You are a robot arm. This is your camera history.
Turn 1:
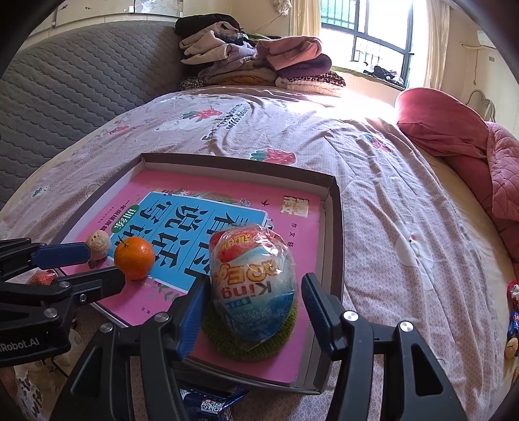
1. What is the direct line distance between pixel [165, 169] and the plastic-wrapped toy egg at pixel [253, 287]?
approximately 260 mm
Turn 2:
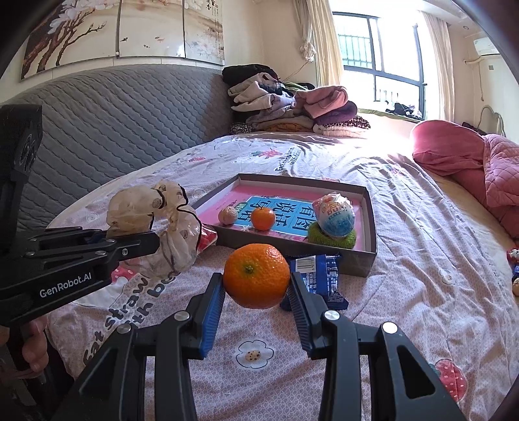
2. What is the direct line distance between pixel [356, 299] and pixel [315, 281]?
approximately 56 mm
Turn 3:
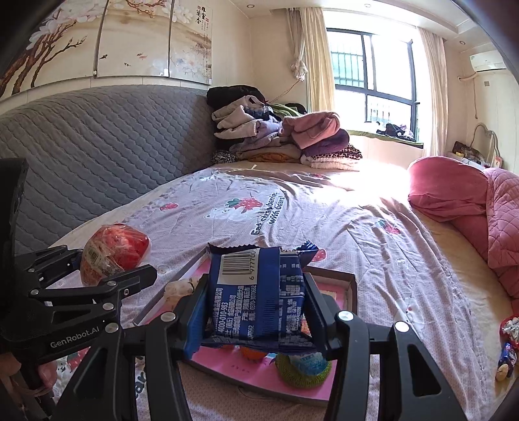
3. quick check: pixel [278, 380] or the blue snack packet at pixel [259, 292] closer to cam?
the blue snack packet at pixel [259, 292]
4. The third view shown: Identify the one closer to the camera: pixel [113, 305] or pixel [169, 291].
pixel [113, 305]
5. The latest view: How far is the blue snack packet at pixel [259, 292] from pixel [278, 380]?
approximately 188 mm
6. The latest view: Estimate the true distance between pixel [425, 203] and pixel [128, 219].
approximately 1071 mm
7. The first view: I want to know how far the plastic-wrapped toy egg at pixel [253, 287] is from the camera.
approximately 97 mm
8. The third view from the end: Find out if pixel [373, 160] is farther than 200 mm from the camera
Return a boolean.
true
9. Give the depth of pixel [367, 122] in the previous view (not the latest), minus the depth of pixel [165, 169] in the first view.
784 mm
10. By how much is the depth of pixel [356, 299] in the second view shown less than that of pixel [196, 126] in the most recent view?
955 mm
